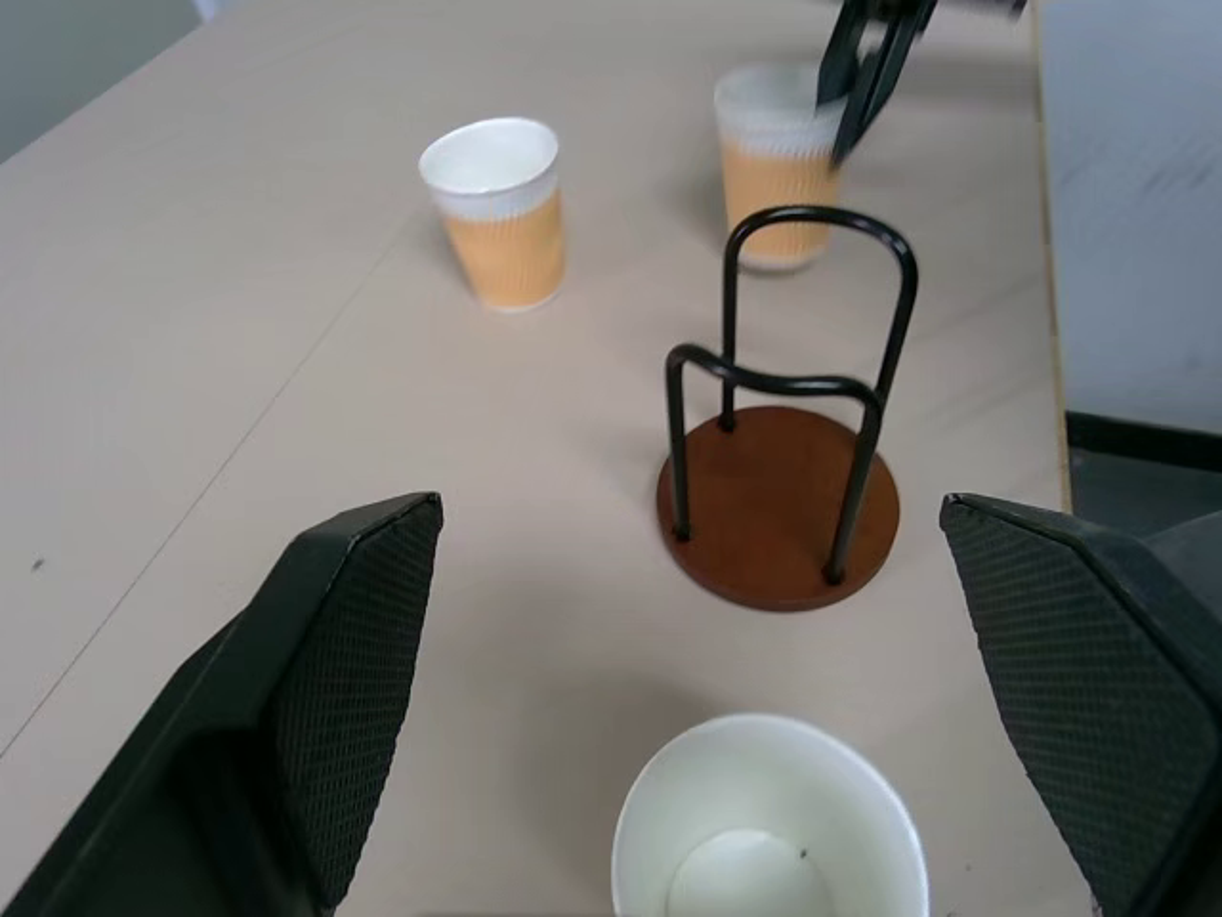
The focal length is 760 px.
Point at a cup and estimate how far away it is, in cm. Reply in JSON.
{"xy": [489, 176], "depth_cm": 40.4}
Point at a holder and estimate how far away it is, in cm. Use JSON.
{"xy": [760, 472], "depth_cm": 34.1}
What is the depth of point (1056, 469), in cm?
33.2
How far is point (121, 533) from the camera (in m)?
0.373
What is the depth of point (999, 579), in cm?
9.1
